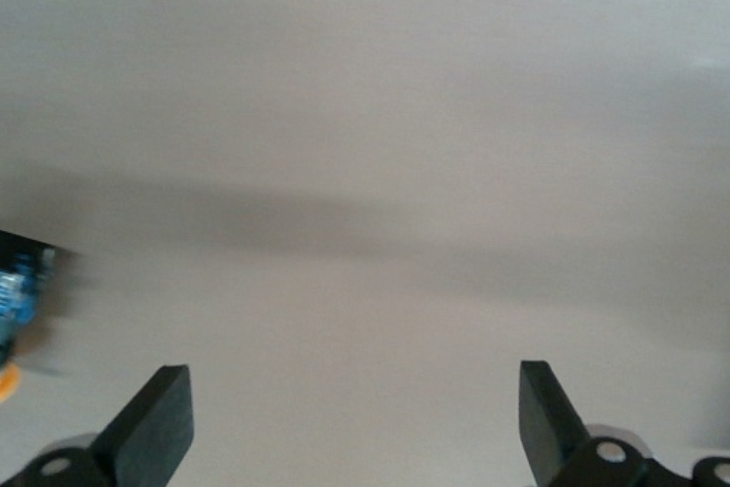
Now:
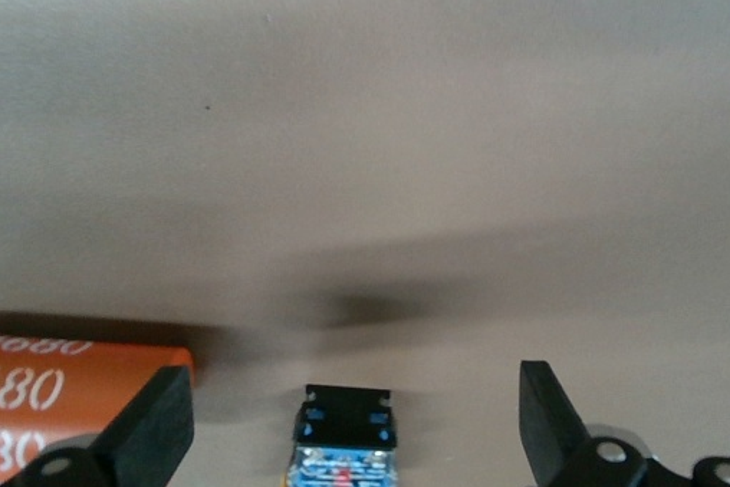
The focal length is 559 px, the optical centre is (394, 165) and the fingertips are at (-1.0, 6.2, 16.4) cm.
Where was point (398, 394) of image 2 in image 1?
[56, 249]
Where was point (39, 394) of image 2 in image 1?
out of view
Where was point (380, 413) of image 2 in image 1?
[25, 253]
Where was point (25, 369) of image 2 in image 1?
out of view
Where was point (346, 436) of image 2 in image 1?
out of view
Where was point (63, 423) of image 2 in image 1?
out of view
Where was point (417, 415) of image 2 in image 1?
[71, 271]
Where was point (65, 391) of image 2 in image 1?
out of view
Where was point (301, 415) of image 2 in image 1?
out of view
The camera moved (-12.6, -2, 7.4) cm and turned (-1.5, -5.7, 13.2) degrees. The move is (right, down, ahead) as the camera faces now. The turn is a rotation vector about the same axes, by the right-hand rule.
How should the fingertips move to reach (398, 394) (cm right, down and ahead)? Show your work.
Match in image 1: (56, 249)
Lens distortion: small
Without the rotation = (56, 249) rotated by (1.5, 5.7, -13.2) degrees = (153, 295)
Parallax in x = 153 - 398 = -245 px
Pixels from centre = 153 - 394 = -241 px
Depth = (focal length × move right - pixels from centre × move ahead) / parallax = (559 × (-12.6) - (-241) × 7.4) / (-245) = (-7043.4 - (-1783.4)) / (-245) = -5260 / (-245) = 21.5 cm
Right of the camera = (x - centre x) × depth / focal length = (398 - 394) × 21.5 / 559 = 0.2 cm
Down from the camera = (y - centre y) × depth / focal length = (394 - 165) × 21.5 / 559 = 8.8 cm
Offset = (right, down, depth) - fingertips = (0.2, 8.8, 21.5) - (-1.0, 6.2, 16.4) = (1.2, 2.6, 5.1) cm
Between the fingers? no
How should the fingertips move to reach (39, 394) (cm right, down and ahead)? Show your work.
Match in image 1: out of view, so can't triangulate
Depth ≈ 16.8 cm
Right of the camera ≈ -10.8 cm
Down from the camera ≈ 7.0 cm
Offset = (right, down, depth) - fingertips = (-10.8, 7.0, 16.8) - (-1.0, 6.2, 16.4) = (-9.8, 0.8, 0.4) cm
Between the fingers? no
